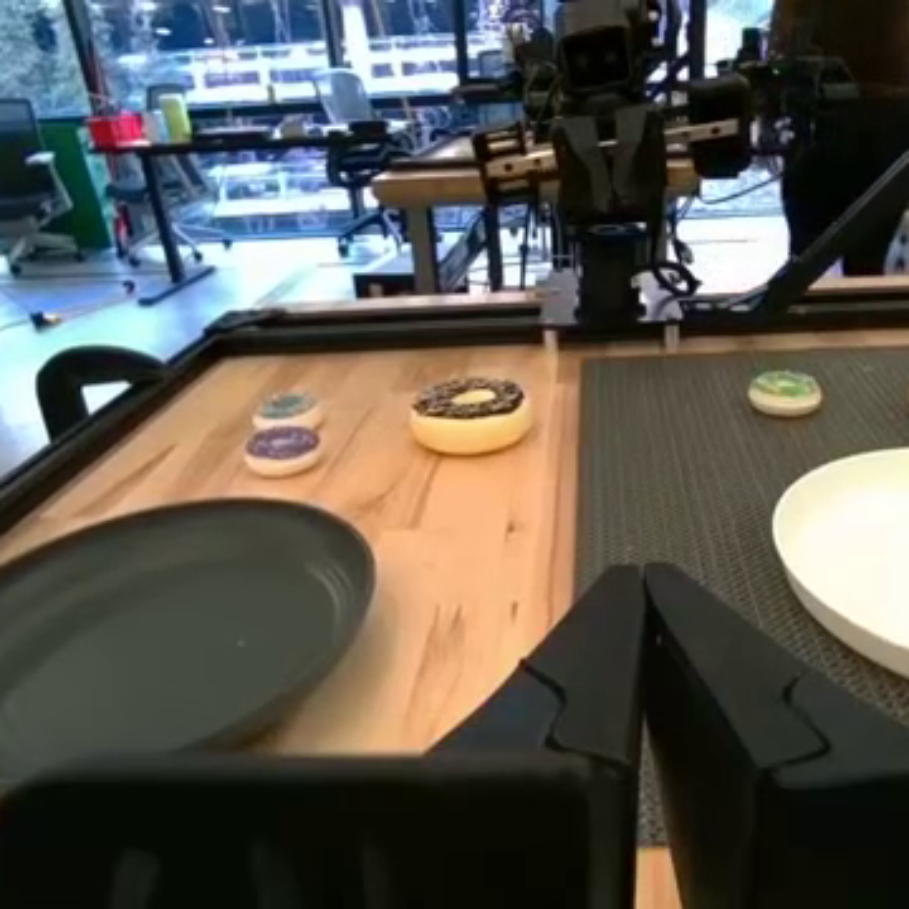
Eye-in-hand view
Input: Give the two-axis move, ignoring depth, that centers the gripper on the black plate near (142, 642). Give it in centimeters. Return JSON. Use signs: + is left and down.
Output: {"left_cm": 20.3, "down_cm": 14.3}
Input: The black plate near (142, 642): how far in front of the fingers, along the direction the hand points in centimeters? Return JSON.
Output: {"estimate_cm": 21.7}
